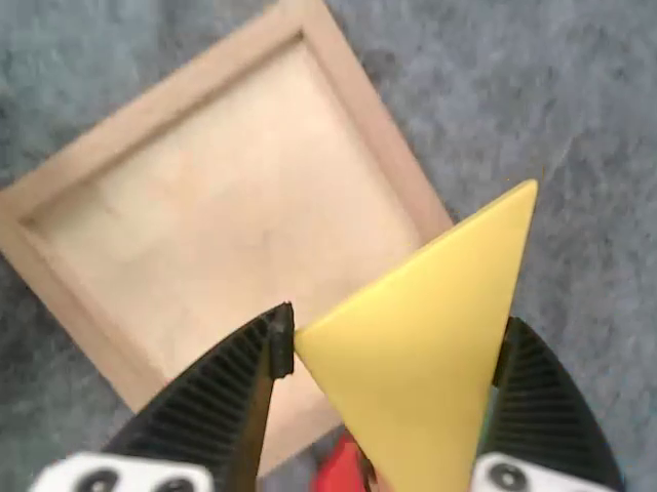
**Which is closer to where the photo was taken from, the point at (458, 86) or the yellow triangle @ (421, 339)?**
The yellow triangle @ (421, 339).

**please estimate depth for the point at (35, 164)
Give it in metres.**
0.153 meters.

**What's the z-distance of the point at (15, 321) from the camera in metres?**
0.159 meters.

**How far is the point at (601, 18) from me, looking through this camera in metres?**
0.165 meters.

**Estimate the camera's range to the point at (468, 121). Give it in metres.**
0.166 meters.

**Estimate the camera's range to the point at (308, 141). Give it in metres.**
0.160 meters.

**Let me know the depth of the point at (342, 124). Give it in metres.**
0.161 meters.

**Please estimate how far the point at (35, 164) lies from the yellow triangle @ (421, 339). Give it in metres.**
0.134 meters.

